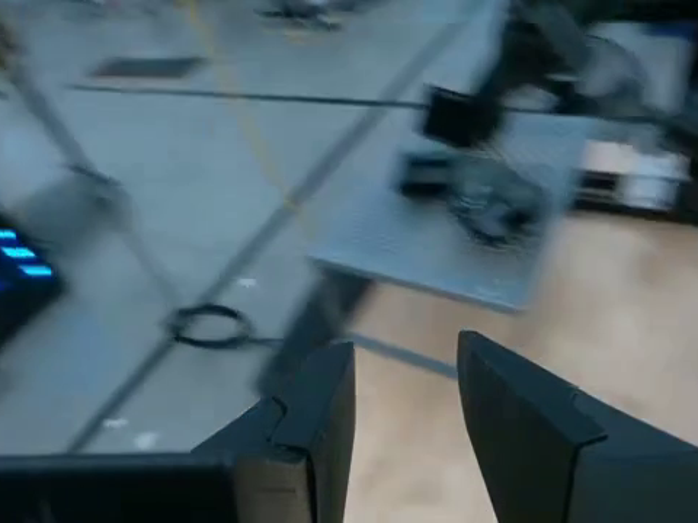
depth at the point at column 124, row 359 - 73 in
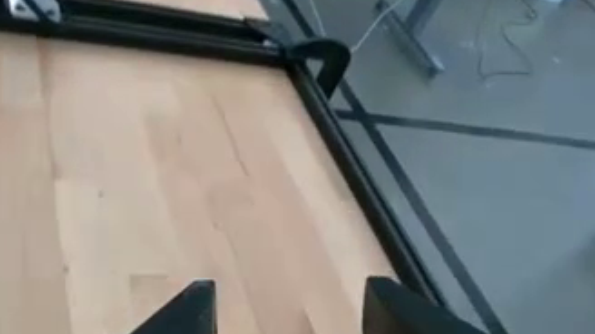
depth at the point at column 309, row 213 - 22 in
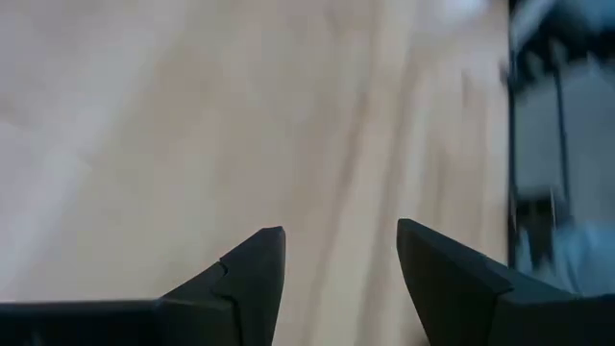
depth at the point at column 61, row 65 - 9 in
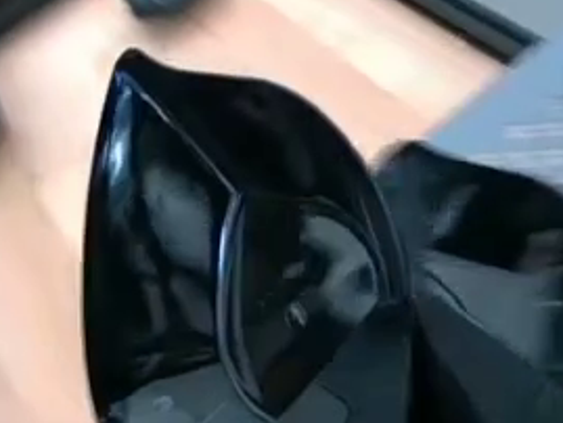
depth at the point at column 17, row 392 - 17 in
